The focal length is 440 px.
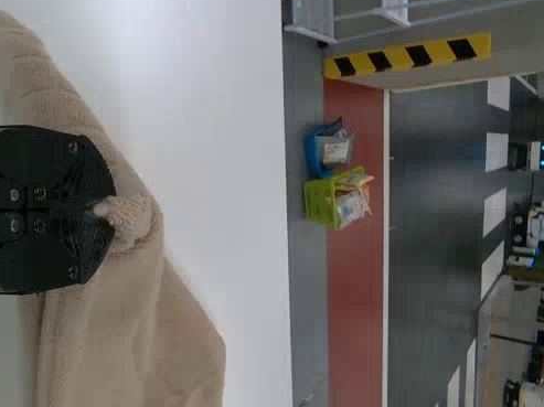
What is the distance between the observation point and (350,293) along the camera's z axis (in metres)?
2.731

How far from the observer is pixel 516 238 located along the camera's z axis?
855.4 centimetres

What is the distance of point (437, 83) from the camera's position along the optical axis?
2703 mm

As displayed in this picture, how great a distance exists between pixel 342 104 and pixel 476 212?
394.6 cm

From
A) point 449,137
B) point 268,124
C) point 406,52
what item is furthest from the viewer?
point 449,137

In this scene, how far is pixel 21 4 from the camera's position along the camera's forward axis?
332 millimetres

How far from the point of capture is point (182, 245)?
479mm

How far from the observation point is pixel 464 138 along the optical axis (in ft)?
16.360

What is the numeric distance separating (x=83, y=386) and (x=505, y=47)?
2.022m

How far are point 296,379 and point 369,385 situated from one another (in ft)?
3.456

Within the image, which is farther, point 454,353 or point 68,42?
point 454,353

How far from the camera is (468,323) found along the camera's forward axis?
18.491 feet

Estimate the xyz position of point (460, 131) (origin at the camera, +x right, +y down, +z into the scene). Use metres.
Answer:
(2.082, -0.792, 4.829)

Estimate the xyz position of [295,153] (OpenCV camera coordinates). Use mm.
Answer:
(113, -242, 2133)

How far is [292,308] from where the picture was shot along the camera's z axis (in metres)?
2.190

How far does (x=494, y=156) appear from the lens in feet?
21.574

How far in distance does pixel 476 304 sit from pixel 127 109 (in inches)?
254.68

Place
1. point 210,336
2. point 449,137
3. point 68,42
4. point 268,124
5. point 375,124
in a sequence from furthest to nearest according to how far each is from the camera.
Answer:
point 449,137 → point 375,124 → point 268,124 → point 210,336 → point 68,42

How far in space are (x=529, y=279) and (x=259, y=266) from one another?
8.637 meters

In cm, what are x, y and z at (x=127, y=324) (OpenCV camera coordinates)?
(-13.1, 11.0, 38.8)

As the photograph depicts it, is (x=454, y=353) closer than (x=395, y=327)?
No

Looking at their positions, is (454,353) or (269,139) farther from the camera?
(454,353)

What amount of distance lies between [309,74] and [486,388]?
651.1cm
